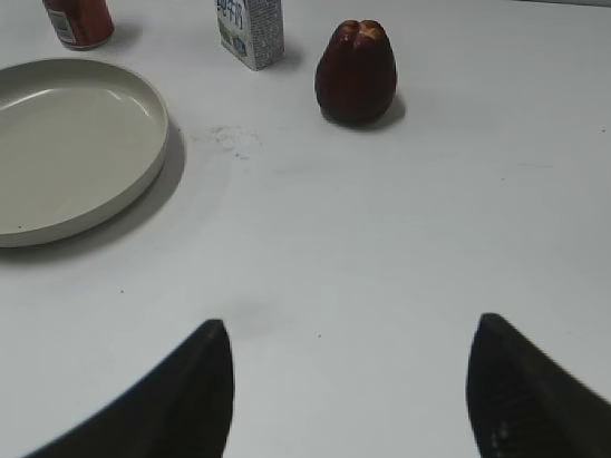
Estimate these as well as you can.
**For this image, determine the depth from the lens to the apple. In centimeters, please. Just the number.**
46.5

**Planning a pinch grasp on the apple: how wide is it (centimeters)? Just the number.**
6.9

